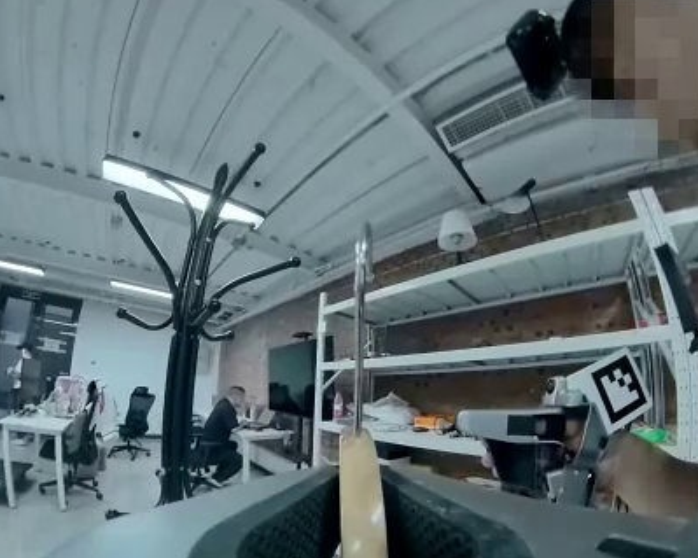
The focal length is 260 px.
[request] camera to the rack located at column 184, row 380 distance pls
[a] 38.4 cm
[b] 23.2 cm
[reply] [a]
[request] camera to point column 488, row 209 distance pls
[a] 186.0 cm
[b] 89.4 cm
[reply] [a]
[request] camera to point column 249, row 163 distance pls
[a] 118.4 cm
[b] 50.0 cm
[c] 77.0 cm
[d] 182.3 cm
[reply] [b]
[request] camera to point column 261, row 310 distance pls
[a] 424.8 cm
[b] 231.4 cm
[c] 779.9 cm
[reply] [a]
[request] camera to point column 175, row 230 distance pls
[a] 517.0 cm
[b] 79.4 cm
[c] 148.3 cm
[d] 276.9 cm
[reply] [d]
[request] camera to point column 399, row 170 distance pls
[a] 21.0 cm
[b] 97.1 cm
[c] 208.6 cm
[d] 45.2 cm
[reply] [c]
